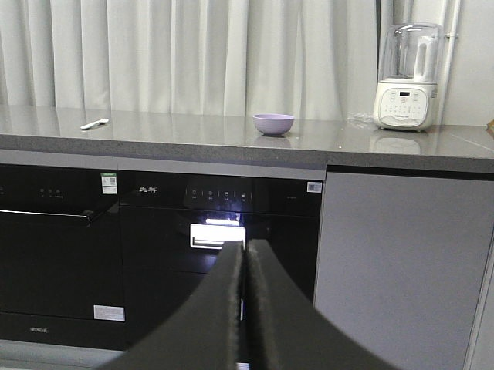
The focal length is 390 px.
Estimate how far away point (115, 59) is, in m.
1.645
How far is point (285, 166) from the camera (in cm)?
106.0
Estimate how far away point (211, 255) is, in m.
1.159
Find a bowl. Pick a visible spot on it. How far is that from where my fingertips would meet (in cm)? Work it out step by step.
Where the fingertips would meet: at (247, 269), depth: about 12.0 cm
Bowl: at (273, 125), depth: about 116.5 cm
Forward = object depth - fingertip depth = 116.5 - 12.0 = 104.5 cm
Right of the fingertips: about 8.0 cm
Down from the fingertips: about -17.5 cm
Total distance = sqrt(forward^2 + right^2 + down^2) = sqrt(104.5^2 + 8.0^2 + (-17.5)^2) = 106.3 cm
